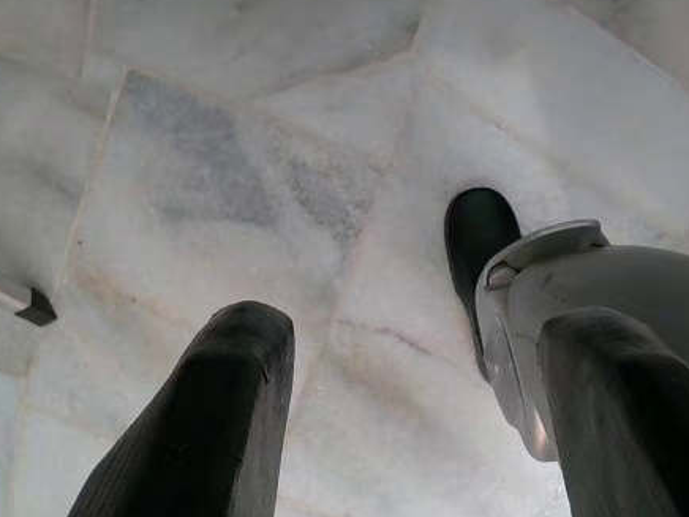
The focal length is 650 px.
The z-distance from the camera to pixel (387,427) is 61.6 centimeters.
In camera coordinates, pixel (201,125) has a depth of 59.9 centimeters.
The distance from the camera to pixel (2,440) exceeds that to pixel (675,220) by 8.6 centimeters.
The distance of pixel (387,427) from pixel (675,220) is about 33.1 centimeters.
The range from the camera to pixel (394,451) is 61.8 centimeters.
